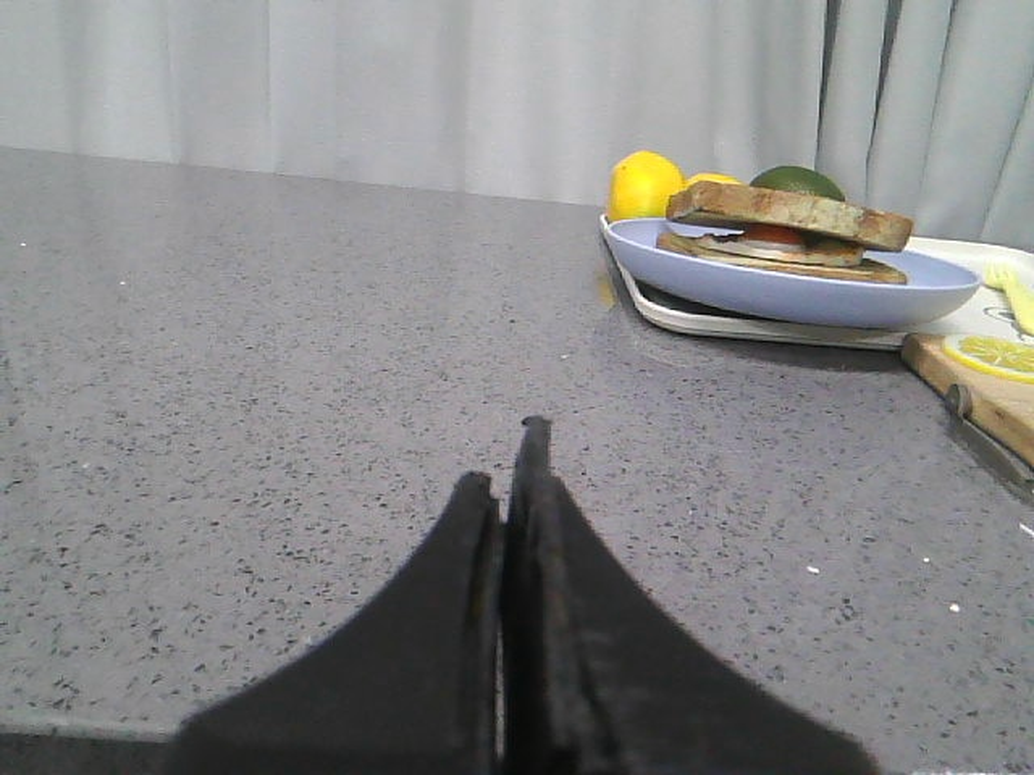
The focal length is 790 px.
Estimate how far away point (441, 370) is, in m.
0.39
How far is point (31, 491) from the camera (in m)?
0.27
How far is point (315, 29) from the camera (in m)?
0.71
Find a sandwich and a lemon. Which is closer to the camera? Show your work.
Sandwich: pixel (787, 226), depth ≈ 48.3 cm
Lemon: pixel (647, 184), depth ≈ 62.6 cm
Comparison: 48.3 < 62.6
Closer to the camera: sandwich
